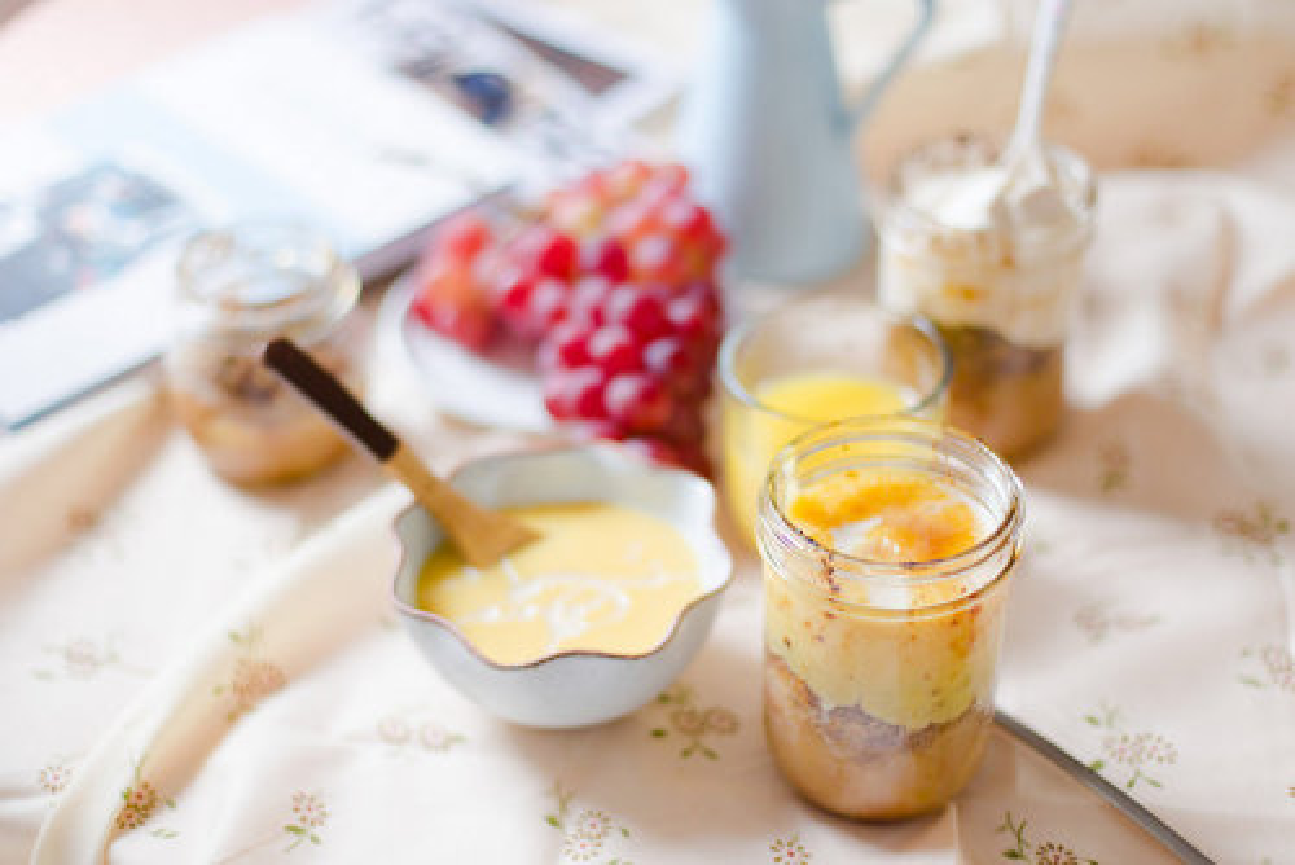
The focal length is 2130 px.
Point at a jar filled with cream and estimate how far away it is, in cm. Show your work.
Position in the image: (990, 278)
Edge pixels: (967, 138), (1021, 451)
Apparent size = √((1021 − 967)² + (451 − 138)²) = 318 px
Physical size ≈ 10.6 cm
Distance from the camera = focal length × physical size ÷ apparent size = 2130 × 10.6 ÷ 318 = 71.0 cm
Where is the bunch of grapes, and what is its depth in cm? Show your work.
Position in the image: (596, 304)
Edge pixels: (454, 221), (710, 371)
Apparent size = √((710 − 454)² + (371 − 221)²) = 297 px
Physical size ≈ 10.6 cm
Distance from the camera = focal length × physical size ÷ apparent size = 2130 × 10.6 ÷ 297 = 76.0 cm
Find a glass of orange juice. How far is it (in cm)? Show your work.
Position in the image: (819, 381)
Edge pixels: (723, 431), (931, 325)
Apparent size = √((931 − 723)² + (431 − 325)²) = 233 px
Physical size ≈ 7.9 cm
Distance from the camera = focal length × physical size ÷ apparent size = 2130 × 7.9 ÷ 233 = 72.2 cm
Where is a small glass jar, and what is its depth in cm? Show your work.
Position in the image: (884, 609)
Edge pixels: (868, 817), (900, 418)
Apparent size = √((900 − 868)² + (817 − 418)²) = 400 px
Physical size ≈ 11.1 cm
Distance from the camera = focal length × physical size ÷ apparent size = 2130 × 11.1 ÷ 400 = 59.1 cm
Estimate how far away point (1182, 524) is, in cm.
70.2
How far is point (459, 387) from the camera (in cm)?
77.0
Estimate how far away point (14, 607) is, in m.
0.692
